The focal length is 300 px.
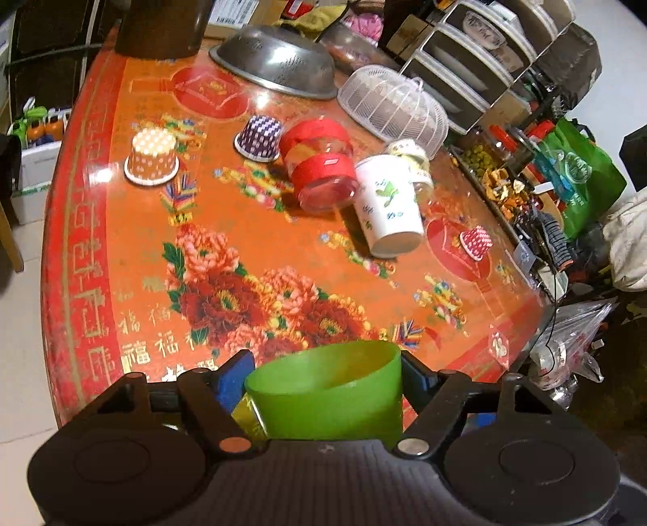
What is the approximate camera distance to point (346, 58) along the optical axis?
57.6 centimetres

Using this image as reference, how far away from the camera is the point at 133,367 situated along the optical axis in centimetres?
14.1

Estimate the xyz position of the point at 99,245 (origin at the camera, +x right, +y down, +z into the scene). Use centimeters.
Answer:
(-15.0, -2.7, 16.0)

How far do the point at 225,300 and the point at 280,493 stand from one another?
158 mm

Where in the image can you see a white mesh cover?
[392, 100]

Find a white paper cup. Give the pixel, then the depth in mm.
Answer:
[388,206], 245 mm

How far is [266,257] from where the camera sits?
22.4 centimetres

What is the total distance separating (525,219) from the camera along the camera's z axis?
530 millimetres

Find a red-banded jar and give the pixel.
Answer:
(319, 169)

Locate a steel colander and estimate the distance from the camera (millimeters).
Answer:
[274, 64], 368 millimeters

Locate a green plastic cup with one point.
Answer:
[327, 393]

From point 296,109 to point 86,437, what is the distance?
0.437 m

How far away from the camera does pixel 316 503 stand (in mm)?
43

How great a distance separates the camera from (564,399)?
0.585 meters

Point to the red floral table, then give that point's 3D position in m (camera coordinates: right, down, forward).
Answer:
(121,243), at (-0.137, -0.029, 0.169)

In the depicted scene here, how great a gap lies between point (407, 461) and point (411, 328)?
217 mm

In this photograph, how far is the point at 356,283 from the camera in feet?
0.838

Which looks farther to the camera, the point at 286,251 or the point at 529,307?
the point at 529,307

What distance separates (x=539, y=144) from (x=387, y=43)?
2.629 feet

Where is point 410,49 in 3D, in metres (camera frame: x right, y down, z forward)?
(0.369, -0.999, 0.939)

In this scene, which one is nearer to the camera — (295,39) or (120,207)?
(120,207)

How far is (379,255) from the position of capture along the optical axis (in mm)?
275

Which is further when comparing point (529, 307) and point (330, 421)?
point (529, 307)
